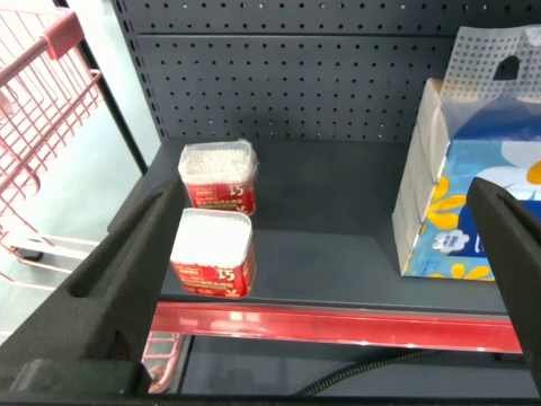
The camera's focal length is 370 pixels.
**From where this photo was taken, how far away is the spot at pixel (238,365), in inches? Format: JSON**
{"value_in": 30.0}

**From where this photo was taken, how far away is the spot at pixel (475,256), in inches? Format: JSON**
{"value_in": 14.7}

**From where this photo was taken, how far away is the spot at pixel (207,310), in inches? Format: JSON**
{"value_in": 16.5}

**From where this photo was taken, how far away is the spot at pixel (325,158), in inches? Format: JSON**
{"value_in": 22.4}

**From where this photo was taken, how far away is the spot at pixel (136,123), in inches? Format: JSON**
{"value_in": 61.0}

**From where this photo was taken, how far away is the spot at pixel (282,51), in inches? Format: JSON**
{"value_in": 19.8}

